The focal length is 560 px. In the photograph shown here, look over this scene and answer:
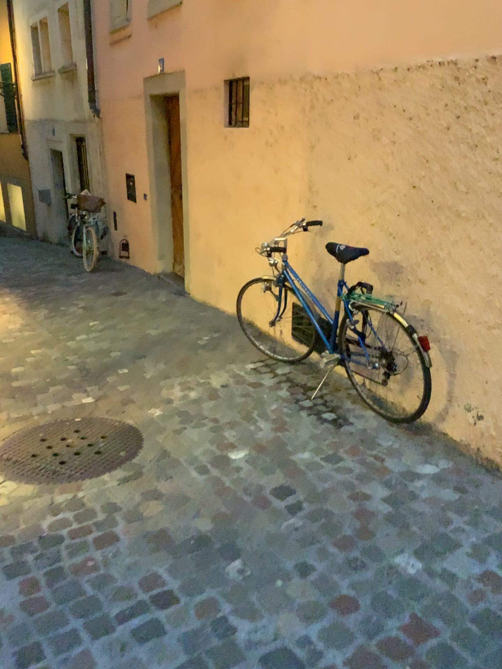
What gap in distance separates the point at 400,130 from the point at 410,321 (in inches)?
39.0

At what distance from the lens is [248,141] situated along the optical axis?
14.5ft

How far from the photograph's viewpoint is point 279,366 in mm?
3920

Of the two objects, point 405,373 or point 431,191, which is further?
point 405,373

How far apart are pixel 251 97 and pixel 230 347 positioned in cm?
193

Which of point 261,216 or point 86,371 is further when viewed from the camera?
point 261,216

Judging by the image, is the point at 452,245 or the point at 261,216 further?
the point at 261,216

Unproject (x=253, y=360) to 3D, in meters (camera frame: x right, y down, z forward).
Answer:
(0.03, 0.24, 4.03)

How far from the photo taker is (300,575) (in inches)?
74.2

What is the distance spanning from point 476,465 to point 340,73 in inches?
90.1

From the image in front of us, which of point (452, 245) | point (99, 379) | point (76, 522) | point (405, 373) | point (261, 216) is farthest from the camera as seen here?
point (261, 216)

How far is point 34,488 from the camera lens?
7.86 feet

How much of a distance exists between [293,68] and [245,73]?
739mm

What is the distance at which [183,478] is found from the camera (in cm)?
251

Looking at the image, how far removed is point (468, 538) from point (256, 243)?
9.60 ft

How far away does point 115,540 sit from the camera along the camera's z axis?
6.71ft

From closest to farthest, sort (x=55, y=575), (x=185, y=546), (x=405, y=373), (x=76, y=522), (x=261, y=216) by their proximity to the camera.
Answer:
(x=55, y=575), (x=185, y=546), (x=76, y=522), (x=405, y=373), (x=261, y=216)

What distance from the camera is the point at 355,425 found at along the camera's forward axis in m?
3.02

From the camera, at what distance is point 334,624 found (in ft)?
5.50

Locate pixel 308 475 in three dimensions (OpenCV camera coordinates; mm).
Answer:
(265, 672, 2523)

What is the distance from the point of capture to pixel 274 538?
6.80 ft

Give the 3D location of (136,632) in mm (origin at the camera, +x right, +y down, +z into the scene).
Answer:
(-333, 892, 1628)

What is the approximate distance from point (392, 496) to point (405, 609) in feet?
2.10
